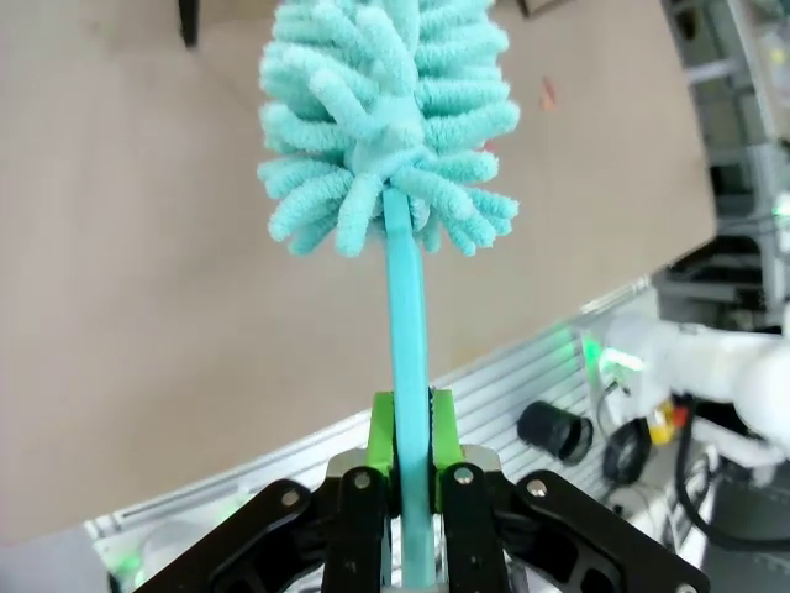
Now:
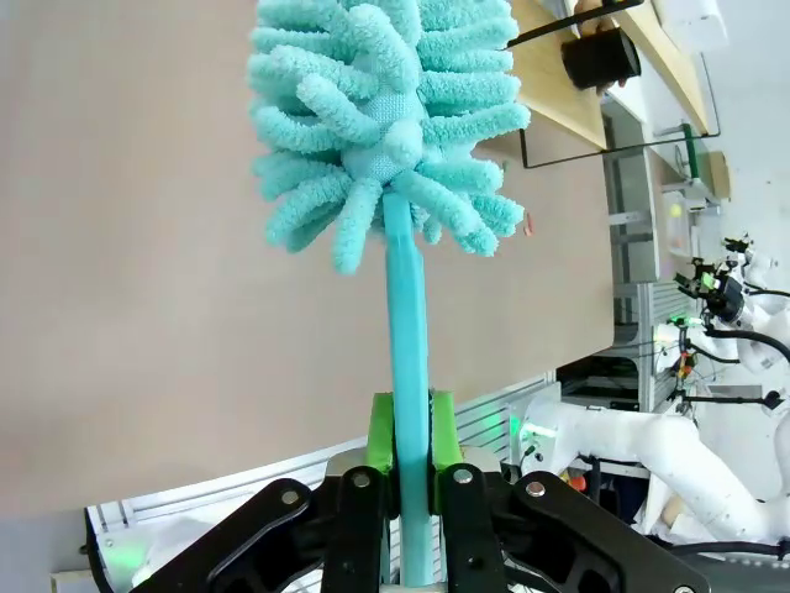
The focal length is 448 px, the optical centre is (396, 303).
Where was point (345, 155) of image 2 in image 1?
moved
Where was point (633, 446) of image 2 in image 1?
[733, 385]
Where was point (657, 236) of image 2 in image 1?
[761, 87]
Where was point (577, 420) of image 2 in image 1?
[667, 348]
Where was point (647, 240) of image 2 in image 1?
[753, 92]
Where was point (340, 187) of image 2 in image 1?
moved
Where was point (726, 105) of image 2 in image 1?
out of view
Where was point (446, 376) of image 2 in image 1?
[428, 341]
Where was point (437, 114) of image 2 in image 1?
moved
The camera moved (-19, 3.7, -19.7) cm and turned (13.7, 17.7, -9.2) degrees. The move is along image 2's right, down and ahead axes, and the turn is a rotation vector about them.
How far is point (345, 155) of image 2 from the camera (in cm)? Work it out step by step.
In image 1: it moved, so can't triangulate
Estimated depth ≈ 10.9 cm
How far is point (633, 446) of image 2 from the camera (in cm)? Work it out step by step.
In image 1: (733, 385)
Lens distortion: too large to triangulate
Estimated depth ≈ 79.1 cm
